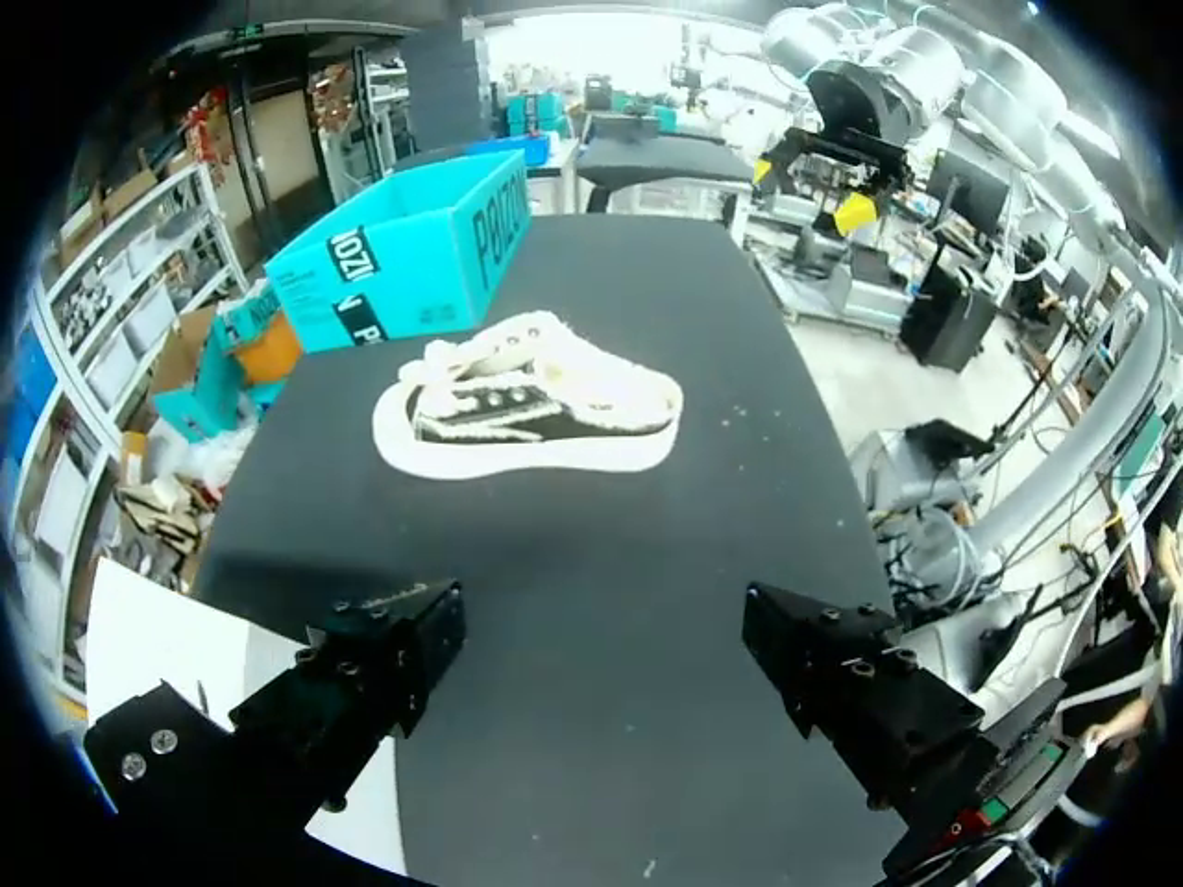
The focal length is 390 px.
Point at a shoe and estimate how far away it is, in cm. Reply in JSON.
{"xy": [524, 396], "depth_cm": 24.8}
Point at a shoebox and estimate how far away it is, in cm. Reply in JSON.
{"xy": [409, 259], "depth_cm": 34.1}
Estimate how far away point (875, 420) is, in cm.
136.4
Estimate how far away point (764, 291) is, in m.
0.51
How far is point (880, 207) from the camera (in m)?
0.20
